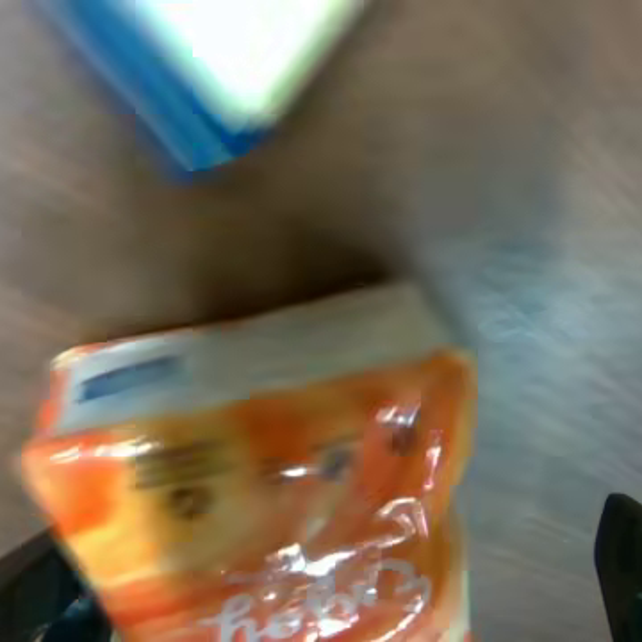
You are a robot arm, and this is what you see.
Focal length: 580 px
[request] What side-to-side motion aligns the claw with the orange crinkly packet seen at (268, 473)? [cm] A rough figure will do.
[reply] Left by 1 cm.
